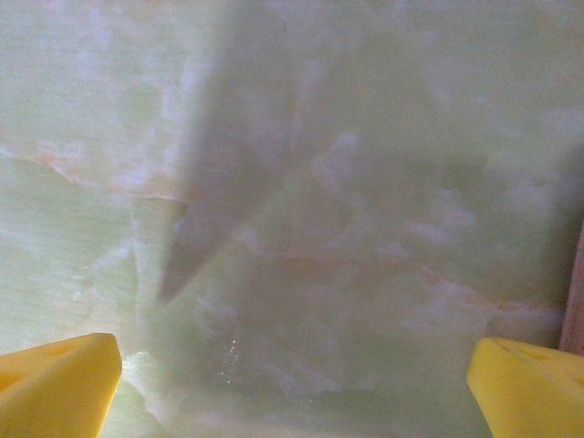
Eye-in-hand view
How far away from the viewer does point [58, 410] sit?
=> approximately 7.1 cm
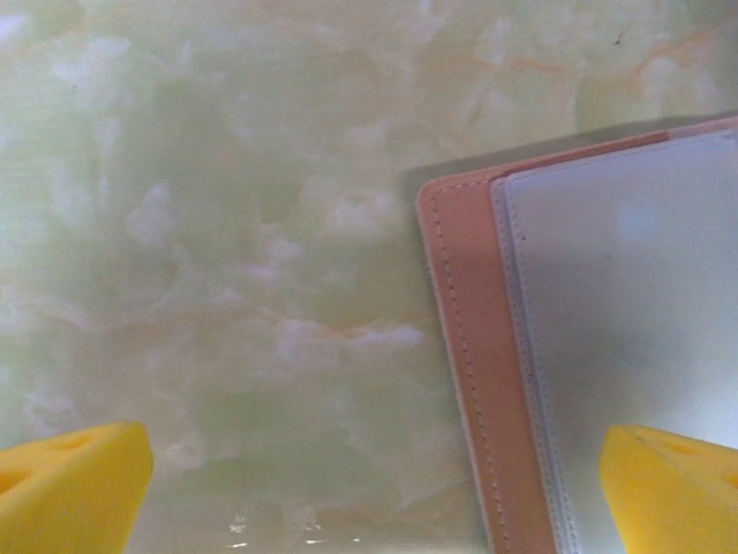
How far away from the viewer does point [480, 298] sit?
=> approximately 10.3 cm
